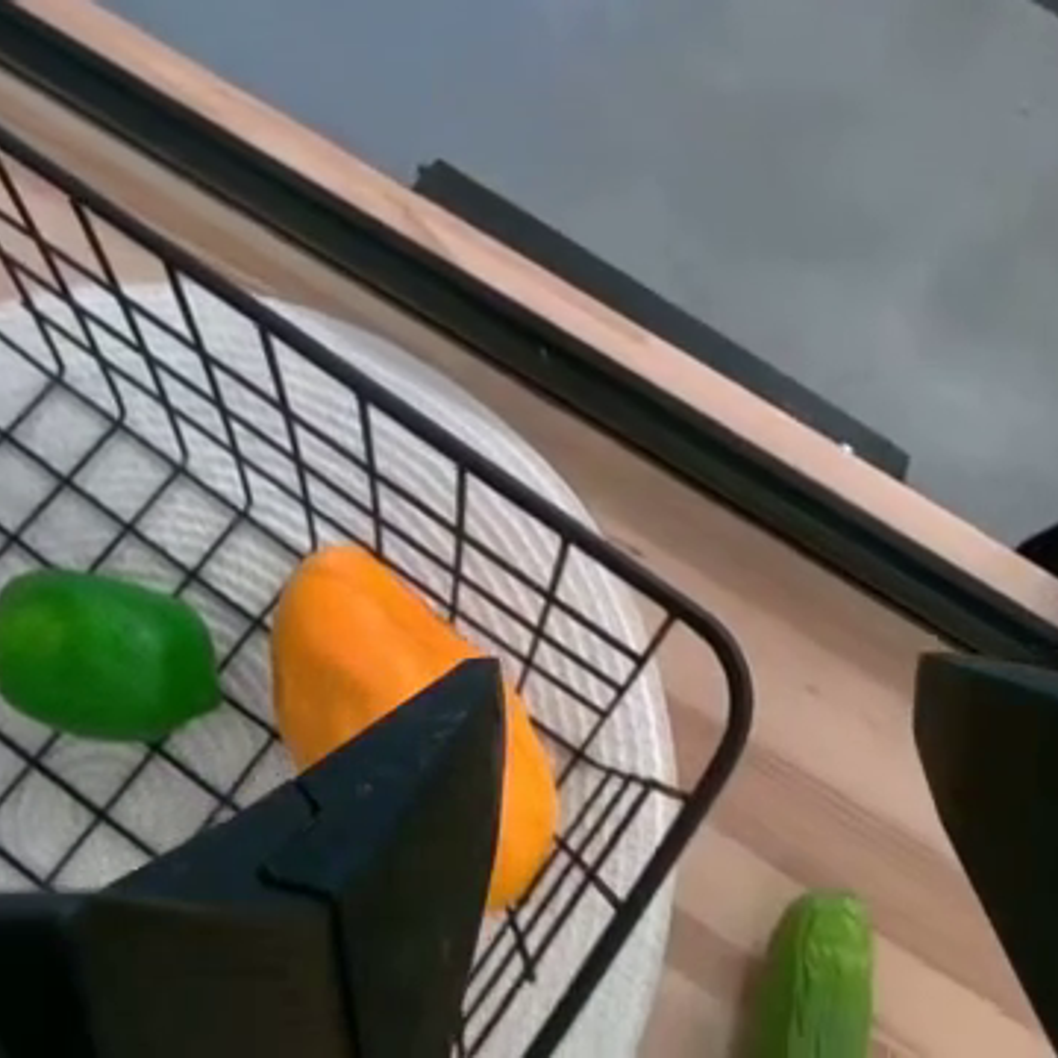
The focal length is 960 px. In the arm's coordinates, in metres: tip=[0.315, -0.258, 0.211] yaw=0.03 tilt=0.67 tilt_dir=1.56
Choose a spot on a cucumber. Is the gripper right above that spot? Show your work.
Cucumber: pixel (815, 1015)
Where the gripper would land: (635, 786)
Offset right in the image ≈ 0.052 m
Offset up in the image ≈ -0.066 m
Image right, in the arm's axes = (cos(yaw), sin(yaw)) = (cos(0.03), sin(0.03)) = (1.000, 0.030)
Image up, in the arm's axes = (-sin(yaw), cos(yaw)) = (-0.030, 1.000)
Move = offset right × image right + offset up × image up = 0.052 × (1.000, 0.030) + (-0.066) × (-0.030, 1.000) = (0.054, -0.064) m
Goal = tip + move = (0.315, -0.258) + (0.054, -0.064) = (0.369, -0.322) m
Length of the move = √(0.054² + (-0.064)²) = 0.084 m
Lined up (within 0.02 m)? 0.084 ≥ 0.02, so no
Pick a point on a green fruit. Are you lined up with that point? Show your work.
Green fruit: pixel (101, 656)
Where the gripper would land: (635, 786)
Offset right in the image ≈ -0.158 m
Offset up in the image ≈ 0.033 m
Image right, in the arm's axes = (cos(yaw), sin(yaw)) = (cos(0.03), sin(0.03)) = (1.000, 0.030)
Image up, in the arm's axes = (-sin(yaw), cos(yaw)) = (-0.030, 1.000)
Move = offset right × image right + offset up × image up = -0.158 × (1.000, 0.030) + 0.033 × (-0.030, 1.000) = (-0.159, 0.028) m
Goal = tip + move = (0.315, -0.258) + (-0.159, 0.028) = (0.156, -0.230) m
Length of the move = √((-0.159)² + 0.028²) = 0.161 m
Lined up (within 0.02 m)? 0.161 ≥ 0.02, so no
